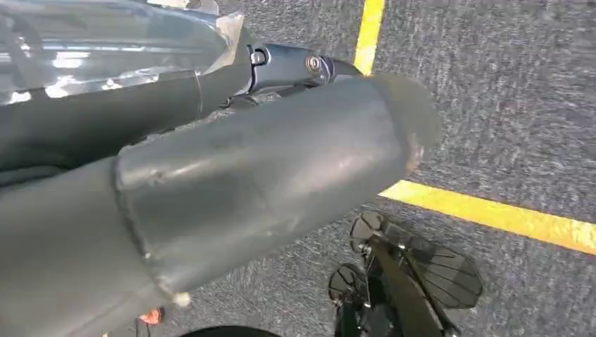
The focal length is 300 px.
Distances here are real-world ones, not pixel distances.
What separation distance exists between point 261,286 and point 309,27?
1.523 ft

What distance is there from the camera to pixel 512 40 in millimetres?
317

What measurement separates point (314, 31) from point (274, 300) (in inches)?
18.46

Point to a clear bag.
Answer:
[105,49]

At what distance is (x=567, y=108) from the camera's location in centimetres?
29.9

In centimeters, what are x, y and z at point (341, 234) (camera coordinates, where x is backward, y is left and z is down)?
(-46.2, -5.9, 9.9)

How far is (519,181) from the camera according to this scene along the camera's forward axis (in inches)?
12.93

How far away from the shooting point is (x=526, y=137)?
0.321m

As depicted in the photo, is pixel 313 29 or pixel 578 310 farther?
pixel 313 29

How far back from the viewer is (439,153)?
0.371 metres

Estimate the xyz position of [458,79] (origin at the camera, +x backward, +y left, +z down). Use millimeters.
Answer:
(-350, -182, -106)

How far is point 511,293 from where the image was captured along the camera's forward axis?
13.61 inches

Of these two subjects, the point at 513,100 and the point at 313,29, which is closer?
the point at 513,100

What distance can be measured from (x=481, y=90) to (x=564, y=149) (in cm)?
10.0

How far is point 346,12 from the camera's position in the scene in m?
0.415

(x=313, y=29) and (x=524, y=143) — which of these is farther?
(x=313, y=29)

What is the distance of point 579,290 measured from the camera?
1.022 feet

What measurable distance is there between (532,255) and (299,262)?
1.065ft
